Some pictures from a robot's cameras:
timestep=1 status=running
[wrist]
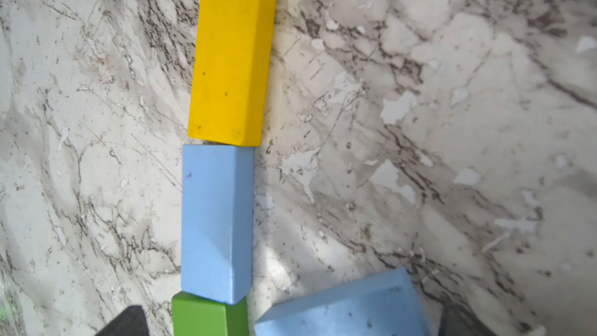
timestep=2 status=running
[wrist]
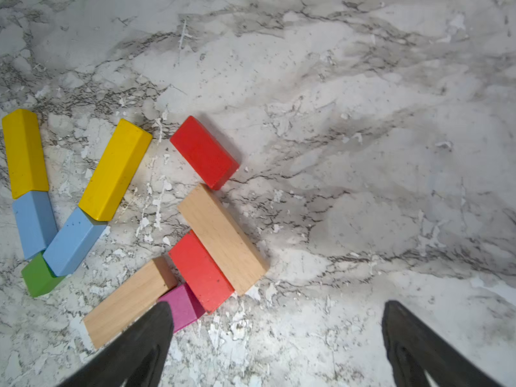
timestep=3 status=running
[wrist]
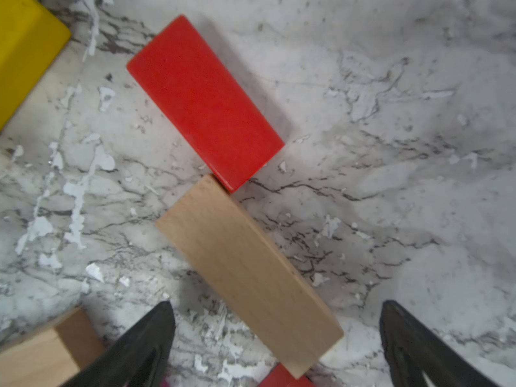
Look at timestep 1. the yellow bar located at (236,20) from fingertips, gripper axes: Left: 2.0 cm, then up: 7.8 cm, then forward: 6.6 cm.
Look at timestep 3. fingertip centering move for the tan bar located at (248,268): Left: 1.0 cm, then up: 2.2 cm.
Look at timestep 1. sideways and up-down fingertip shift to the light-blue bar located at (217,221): Left: 2.9 cm, then up: 0.8 cm.
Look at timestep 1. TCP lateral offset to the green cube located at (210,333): Left: 3.2 cm.
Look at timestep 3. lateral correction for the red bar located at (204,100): Left.
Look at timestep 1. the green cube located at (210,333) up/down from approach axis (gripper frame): Down: 3.3 cm.
